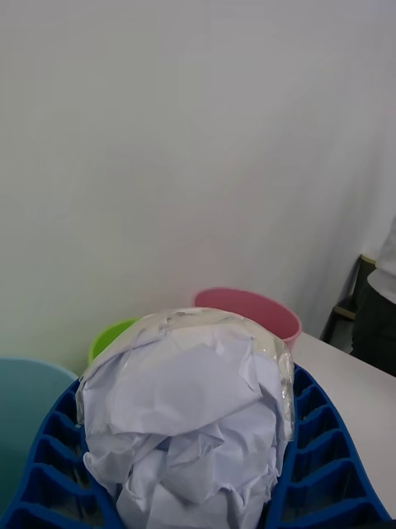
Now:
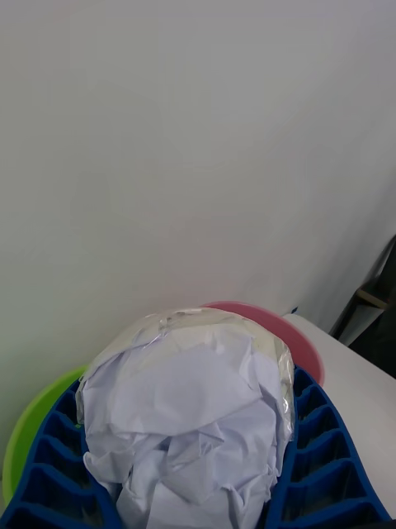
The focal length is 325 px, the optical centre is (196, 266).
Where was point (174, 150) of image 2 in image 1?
[178, 173]
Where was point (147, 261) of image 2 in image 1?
[160, 257]
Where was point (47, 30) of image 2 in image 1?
[106, 99]
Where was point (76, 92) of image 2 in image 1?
[119, 133]
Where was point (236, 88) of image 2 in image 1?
[217, 131]
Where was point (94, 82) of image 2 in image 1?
[130, 127]
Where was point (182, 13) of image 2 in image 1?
[181, 86]
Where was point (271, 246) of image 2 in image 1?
[252, 255]
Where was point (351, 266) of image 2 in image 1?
[325, 281]
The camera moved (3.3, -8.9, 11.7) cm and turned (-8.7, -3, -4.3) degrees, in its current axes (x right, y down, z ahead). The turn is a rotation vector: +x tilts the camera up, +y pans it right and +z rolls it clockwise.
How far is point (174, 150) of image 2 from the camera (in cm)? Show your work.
Match in image 1: (178, 173)
Lens distortion: small
Without the rotation = (178, 173) rotated by (8.7, 3, 4.3) degrees = (204, 116)
Disparity in y = 116 − 150 = -34 px
Pixels from centre = 116 − 266 = -150 px
Depth = (focal length × move down − pixels from centre × move ahead) ÷ disparity = (325 × (-8.9) − (-150) × 11.7) ÷ (-34) = (-2892.5 − (-1755)) ÷ (-34) = -1137.5 ÷ (-34) = 33.5 cm
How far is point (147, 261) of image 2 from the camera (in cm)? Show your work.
Match in image 1: (160, 257)
Lens distortion: small
Without the rotation = (160, 257) rotated by (8.7, 3, 4.3) degrees = (179, 205)
Disparity in y = 205 − 261 = -56 px
Pixels from centre = 205 − 266 = -61 px
Depth = (focal length × move down − pixels from centre × move ahead) ÷ disparity = (325 × (-8.9) − (-61) × 11.7) ÷ (-56) = (-2892.5 − (-713.7)) ÷ (-56) = -2178.8 ÷ (-56) = 38.9 cm
